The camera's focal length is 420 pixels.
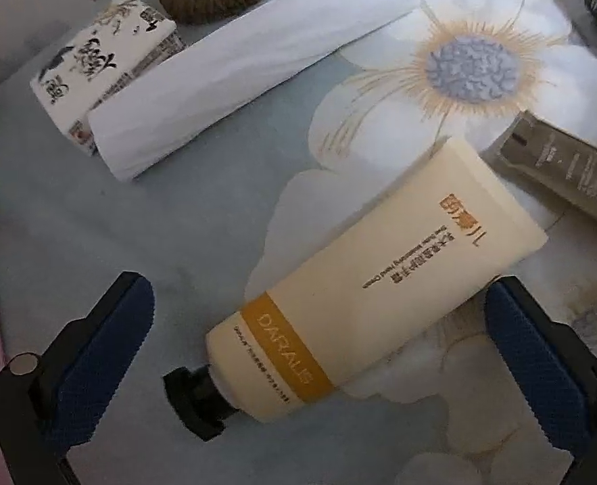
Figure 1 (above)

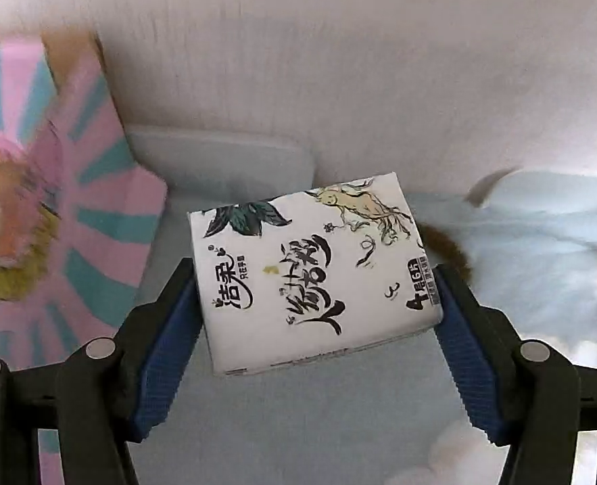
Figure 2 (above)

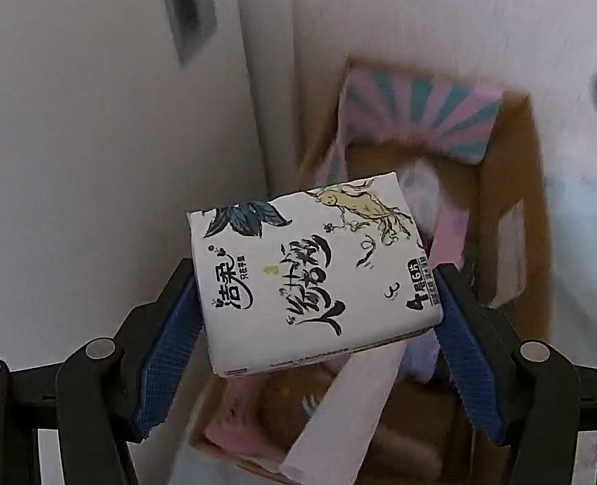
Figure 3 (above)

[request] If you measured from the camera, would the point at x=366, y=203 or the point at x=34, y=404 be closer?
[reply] Between the point at x=366, y=203 and the point at x=34, y=404, the lens is nearest to the point at x=34, y=404.
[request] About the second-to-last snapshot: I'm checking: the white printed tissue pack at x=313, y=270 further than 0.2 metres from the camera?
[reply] no
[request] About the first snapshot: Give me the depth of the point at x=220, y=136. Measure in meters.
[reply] Seen from the camera, the point at x=220, y=136 lies at a depth of 0.160 metres.
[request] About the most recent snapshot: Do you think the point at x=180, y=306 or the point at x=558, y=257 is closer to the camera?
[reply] Checking the point at x=180, y=306 against the point at x=558, y=257, the one with less depth is the point at x=180, y=306.
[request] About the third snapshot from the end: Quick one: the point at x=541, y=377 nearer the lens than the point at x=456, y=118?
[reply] yes
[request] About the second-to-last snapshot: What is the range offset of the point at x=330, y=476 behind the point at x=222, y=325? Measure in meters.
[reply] The camera's distance to the point at x=330, y=476 is greater than its distance to the point at x=222, y=325 by 0.131 metres.
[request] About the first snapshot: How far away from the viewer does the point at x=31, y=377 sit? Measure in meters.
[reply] The distance between the lens and the point at x=31, y=377 is 0.068 metres.
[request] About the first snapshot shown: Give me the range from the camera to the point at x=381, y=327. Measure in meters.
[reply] The scene depth at the point at x=381, y=327 is 0.114 metres.
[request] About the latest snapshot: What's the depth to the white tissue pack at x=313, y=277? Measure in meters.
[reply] Looking through the camera, the white tissue pack at x=313, y=277 is about 0.107 metres away.
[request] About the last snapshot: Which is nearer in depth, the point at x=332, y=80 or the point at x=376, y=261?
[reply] Of the point at x=376, y=261 and the point at x=332, y=80, the one nearer the lens is the point at x=376, y=261.
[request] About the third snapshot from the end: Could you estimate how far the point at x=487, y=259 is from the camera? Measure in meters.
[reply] From the lens, the point at x=487, y=259 is about 0.110 metres away.
